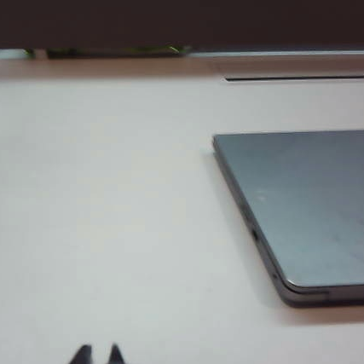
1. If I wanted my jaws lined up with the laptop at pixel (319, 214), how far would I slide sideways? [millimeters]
Maybe 154 millimeters right.
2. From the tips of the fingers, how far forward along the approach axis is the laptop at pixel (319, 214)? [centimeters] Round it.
21 centimeters forward.
